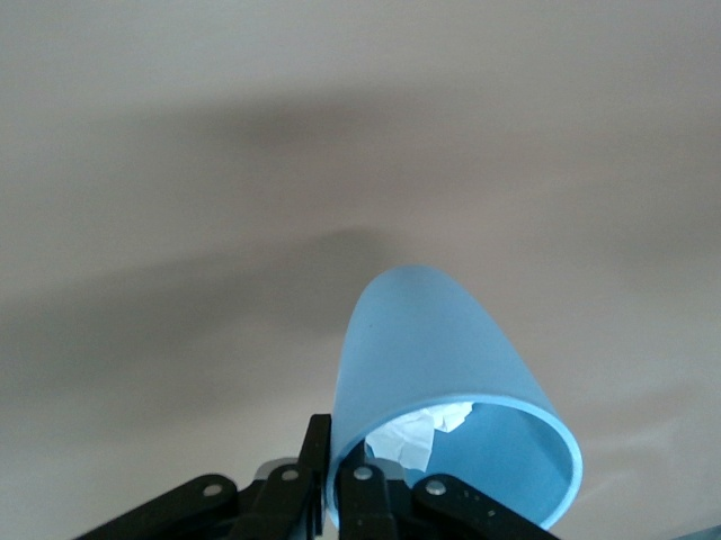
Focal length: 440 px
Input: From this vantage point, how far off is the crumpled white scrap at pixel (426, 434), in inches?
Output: 8 inches
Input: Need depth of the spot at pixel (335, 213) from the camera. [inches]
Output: 12 inches
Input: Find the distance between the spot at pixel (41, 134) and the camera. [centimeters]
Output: 25 centimeters
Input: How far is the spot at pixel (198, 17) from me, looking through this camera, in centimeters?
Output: 24 centimeters
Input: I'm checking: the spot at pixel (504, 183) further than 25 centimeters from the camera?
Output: yes
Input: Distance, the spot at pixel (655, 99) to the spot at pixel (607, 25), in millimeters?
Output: 73 millimeters
